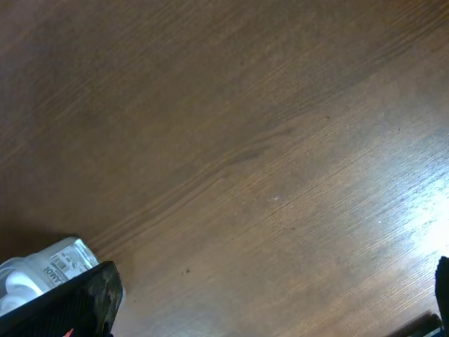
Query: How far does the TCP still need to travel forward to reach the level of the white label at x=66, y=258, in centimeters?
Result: Roughly 20.4 cm
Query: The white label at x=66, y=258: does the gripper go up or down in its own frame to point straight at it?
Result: Down
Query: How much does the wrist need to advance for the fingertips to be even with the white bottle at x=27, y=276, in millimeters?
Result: Roughly 155 mm
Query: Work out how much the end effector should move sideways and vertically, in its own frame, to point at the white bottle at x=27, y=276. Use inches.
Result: 9.5 in to the left; 6.1 in down
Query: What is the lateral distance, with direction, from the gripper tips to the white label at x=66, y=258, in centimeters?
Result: 23.6 cm to the left
